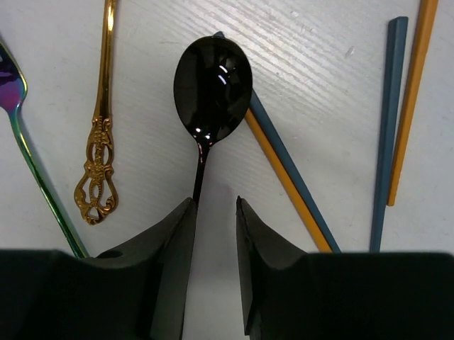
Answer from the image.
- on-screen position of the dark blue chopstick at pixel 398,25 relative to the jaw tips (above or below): above
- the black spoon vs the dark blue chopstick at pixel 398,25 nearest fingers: black spoon
